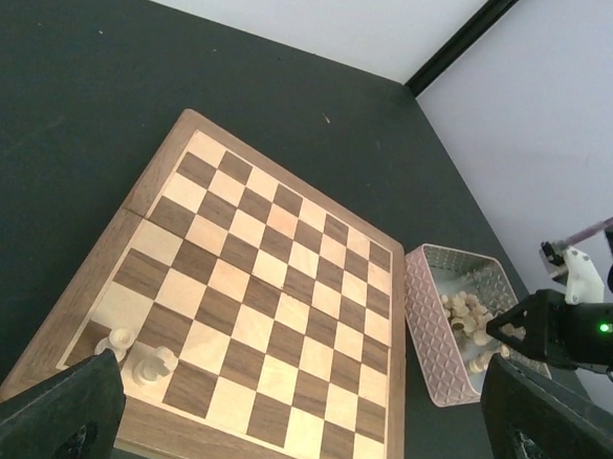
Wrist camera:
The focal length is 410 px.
- Say whether the board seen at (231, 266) is left of the gripper. Reply YES or NO.
- YES
- How far is the board beyond where the jaws currently end, along the gripper axis, in inches? Tell me briefly.
- Looks like 8.4 in.
